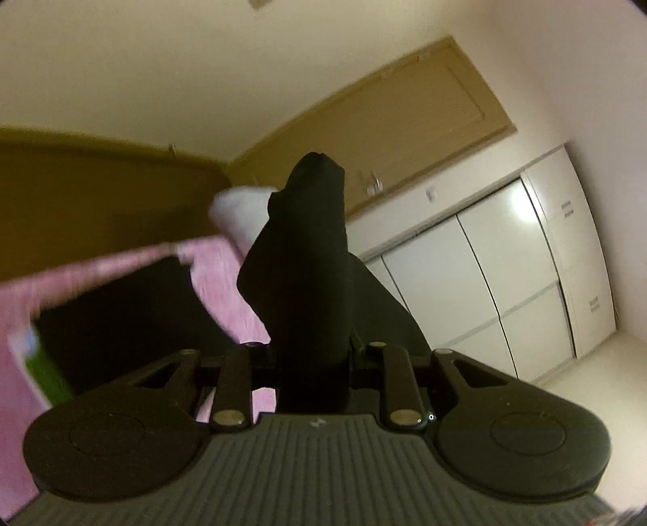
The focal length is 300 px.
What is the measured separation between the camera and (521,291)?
200.2cm

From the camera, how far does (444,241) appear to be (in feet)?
6.865

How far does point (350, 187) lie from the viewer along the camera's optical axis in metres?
2.193

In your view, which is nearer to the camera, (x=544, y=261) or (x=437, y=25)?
(x=437, y=25)

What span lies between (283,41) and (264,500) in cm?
158.5

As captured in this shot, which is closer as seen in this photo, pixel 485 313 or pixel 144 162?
pixel 144 162

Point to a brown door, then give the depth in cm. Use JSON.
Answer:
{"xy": [404, 134], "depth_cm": 202.8}

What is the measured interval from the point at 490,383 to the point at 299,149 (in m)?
2.356

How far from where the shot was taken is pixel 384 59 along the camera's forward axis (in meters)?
1.744

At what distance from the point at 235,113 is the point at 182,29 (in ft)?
2.748

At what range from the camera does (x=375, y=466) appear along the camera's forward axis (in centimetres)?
4.6

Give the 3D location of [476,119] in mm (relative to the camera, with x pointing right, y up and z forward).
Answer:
(1180, 1047, 1875)

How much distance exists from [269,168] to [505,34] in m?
2.357

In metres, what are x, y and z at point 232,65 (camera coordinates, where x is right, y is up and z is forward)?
(-0.414, 0.921, 1.182)

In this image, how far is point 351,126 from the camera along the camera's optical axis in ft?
6.934

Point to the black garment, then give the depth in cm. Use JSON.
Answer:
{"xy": [307, 267], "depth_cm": 10.4}

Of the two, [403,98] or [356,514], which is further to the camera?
[403,98]

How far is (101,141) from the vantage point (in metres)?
1.111

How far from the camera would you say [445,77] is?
6.152ft

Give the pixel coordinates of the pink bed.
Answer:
(219, 283)
